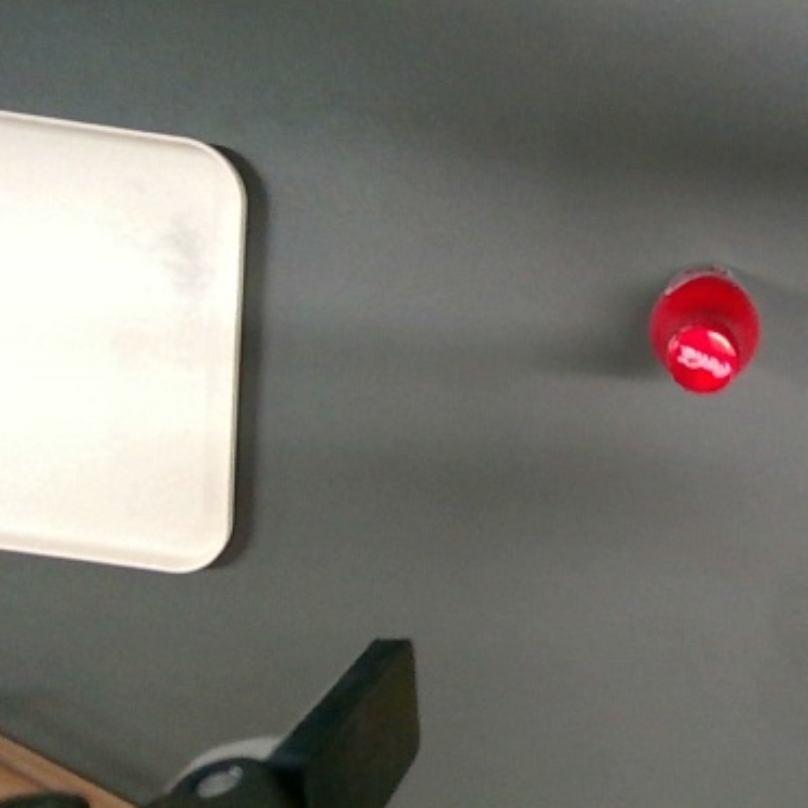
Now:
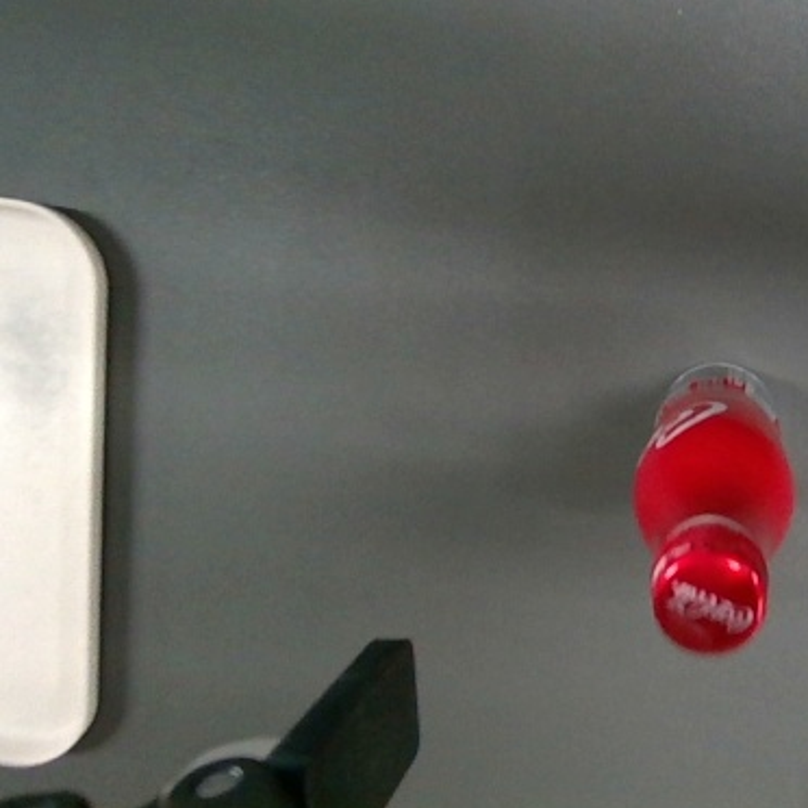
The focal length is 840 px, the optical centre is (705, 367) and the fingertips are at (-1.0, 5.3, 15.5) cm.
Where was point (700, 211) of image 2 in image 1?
[693, 148]
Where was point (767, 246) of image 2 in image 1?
[744, 174]
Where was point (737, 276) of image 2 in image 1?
[721, 197]
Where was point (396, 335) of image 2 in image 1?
[464, 243]
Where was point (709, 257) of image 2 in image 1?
[700, 182]
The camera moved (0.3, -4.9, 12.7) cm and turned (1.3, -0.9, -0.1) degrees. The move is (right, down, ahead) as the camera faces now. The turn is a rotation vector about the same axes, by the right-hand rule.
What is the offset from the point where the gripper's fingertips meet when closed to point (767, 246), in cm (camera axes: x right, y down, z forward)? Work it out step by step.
In image 1: (744, 174)
Lens distortion: small
Without the rotation = (744, 174) rotated by (-1.3, 0.9, 0.1) degrees = (757, 194)
Parallax in y = 194 - 246 = -52 px
Pixels from centre = 194 - 367 = -173 px
Depth = (focal length * move down - pixels from centre * move ahead) / parallax = (840 * (-4.9) - (-173) * 12.7) / (-52) = (-4116 - (-2197.1)) / (-52) = -1918.9 / (-52) = 36.9 cm
Right of the camera = (x - centre x) * depth / focal length = (767 - 705) * 36.9 / 840 = 2.7 cm
Down from the camera = (y - centre y) * depth / focal length = (246 - 367) * 36.9 / 840 = -5.3 cm
From the fingertips = (right, down, depth) - fingertips = (2.7, -5.3, 36.9) - (-1.0, 5.3, 15.5) = (3.7, -10.6, 21.4) cm
Between the fingers? no
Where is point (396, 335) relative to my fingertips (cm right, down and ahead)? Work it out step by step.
In image 1: (464, 243)
Lens distortion: small
Without the rotation = (464, 243) rotated by (-1.3, 0.9, 0.1) degrees = (479, 263)
Parallax in x = 479 - 396 = 83 px
Pixels from centre = 479 - 705 = -226 px
Depth = (focal length * move right - pixels from centre * move ahead) / parallax = (840 * 0.3 - (-226) * 12.7) / 83 = (252 - (-2870.2)) / 83 = 3122.2 / 83 = 37.6 cm
Right of the camera = (x - centre x) * depth / focal length = (396 - 705) * 37.6 / 840 = -13.8 cm
Down from the camera = (y - centre y) * depth / focal length = (335 - 367) * 37.6 / 840 = -1.4 cm
From the fingertips = (right, down, depth) - fingertips = (-13.8, -1.4, 37.6) - (-1.0, 5.3, 15.5) = (-12.8, -6.7, 22.1) cm
Between the fingers? no
